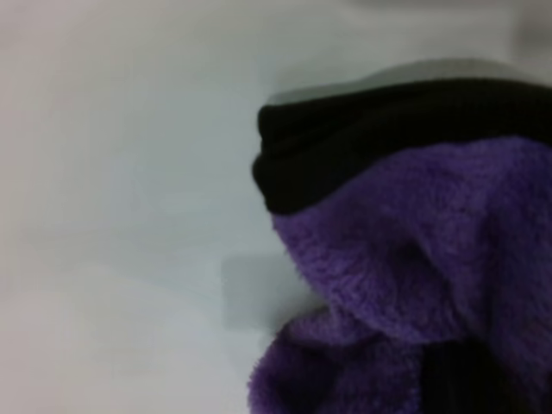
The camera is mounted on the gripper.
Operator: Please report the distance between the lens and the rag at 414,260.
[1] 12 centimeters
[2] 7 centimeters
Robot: [1] 12 centimeters
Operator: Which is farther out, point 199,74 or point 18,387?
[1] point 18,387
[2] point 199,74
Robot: [1] point 18,387
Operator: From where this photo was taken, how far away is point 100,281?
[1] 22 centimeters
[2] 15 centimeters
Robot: [2] 15 centimeters
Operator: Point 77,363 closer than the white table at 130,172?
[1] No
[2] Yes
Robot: [1] No
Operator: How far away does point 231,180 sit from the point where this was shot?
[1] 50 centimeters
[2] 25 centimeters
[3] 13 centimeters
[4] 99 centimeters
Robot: [3] 13 centimeters
